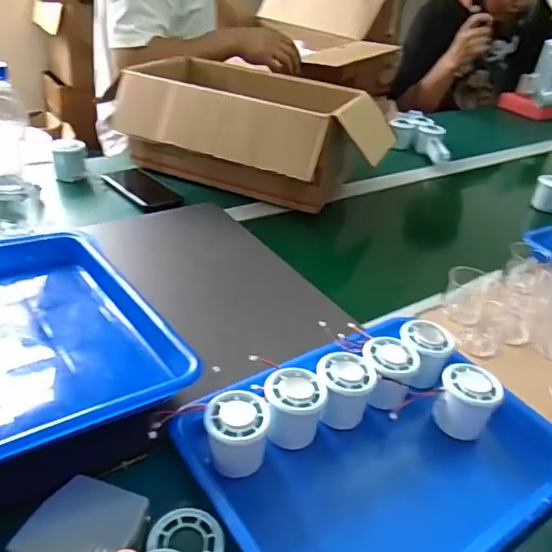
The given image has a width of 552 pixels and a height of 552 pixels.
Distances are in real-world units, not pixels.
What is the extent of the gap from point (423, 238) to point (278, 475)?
1689 millimetres

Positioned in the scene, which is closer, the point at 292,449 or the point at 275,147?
the point at 292,449

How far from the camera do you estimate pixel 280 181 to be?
87.2cm

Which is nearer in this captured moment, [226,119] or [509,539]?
[509,539]

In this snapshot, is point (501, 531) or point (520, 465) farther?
point (520, 465)

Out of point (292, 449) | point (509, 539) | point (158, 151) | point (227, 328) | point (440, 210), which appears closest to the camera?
point (509, 539)

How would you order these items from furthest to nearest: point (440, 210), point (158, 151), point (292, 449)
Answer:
point (440, 210) > point (158, 151) > point (292, 449)

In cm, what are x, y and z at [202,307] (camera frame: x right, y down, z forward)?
(-11.5, 4.9, 82.0)

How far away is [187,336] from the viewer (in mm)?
825

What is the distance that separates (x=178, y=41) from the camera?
4.098 ft

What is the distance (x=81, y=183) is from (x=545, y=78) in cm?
130.6

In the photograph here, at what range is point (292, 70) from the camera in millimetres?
1225

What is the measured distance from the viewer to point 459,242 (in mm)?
2006

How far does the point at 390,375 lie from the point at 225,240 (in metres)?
0.38

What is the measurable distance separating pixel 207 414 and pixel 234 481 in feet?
0.22

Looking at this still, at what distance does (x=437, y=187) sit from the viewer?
1.91 m

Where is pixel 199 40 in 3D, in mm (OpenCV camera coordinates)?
(-184, -567, 1256)

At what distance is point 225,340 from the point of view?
0.80 metres

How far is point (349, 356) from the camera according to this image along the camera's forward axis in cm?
53.2

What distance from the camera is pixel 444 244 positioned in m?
2.03

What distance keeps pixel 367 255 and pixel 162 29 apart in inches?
47.56

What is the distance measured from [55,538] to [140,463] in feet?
0.34

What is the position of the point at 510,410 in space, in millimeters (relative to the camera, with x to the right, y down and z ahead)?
(242, 139, 538)
